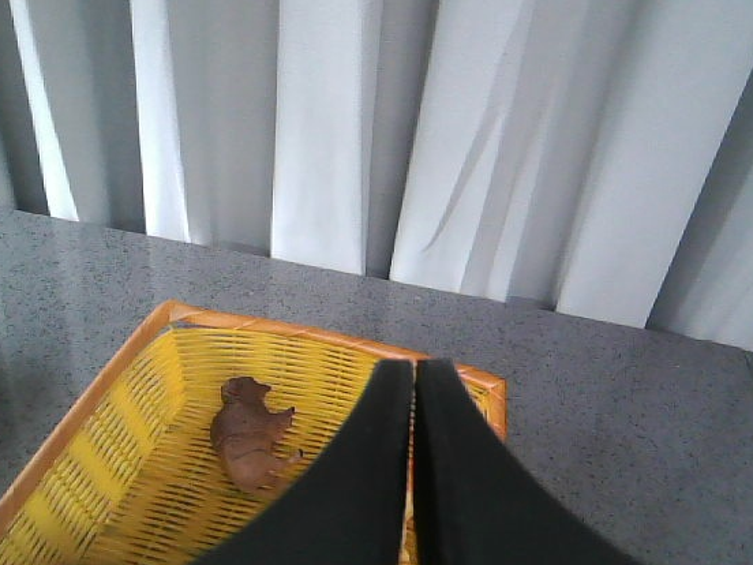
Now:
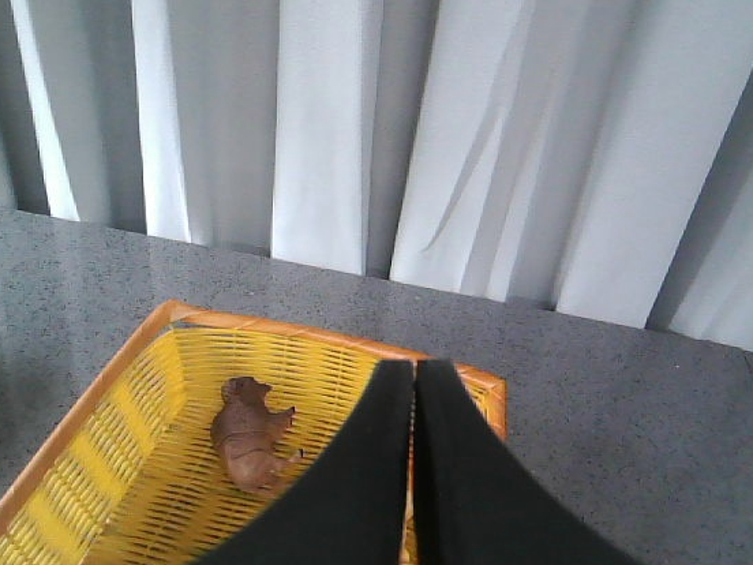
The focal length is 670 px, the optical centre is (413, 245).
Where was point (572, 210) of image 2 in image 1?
[572, 210]
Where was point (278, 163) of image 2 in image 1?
[278, 163]
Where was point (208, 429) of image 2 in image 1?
[207, 429]
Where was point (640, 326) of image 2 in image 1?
[640, 327]
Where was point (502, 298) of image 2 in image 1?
[502, 298]
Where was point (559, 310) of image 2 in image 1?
[559, 310]
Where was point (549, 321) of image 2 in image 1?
[548, 321]
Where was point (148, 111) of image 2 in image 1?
[147, 111]
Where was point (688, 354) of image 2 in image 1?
[688, 354]
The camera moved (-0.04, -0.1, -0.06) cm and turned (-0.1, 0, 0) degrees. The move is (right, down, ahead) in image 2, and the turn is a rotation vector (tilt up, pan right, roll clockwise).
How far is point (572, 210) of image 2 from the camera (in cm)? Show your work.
Match in image 1: (572, 210)
Lens distortion: small
With the camera's turn undone = (572, 210) rotated by (0.1, 0, 0) degrees = (572, 209)
Shift in y = 209 - 210 = -1 px, too small to triangulate
Depth ≈ 68.6 cm
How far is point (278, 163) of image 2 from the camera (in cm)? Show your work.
Match in image 1: (278, 163)
Lens distortion: small
With the camera's turn undone = (278, 163) rotated by (0.1, 0, 0) degrees = (278, 162)
Shift in y = 162 - 163 = -1 px, too small to triangulate
Depth ≈ 66.1 cm
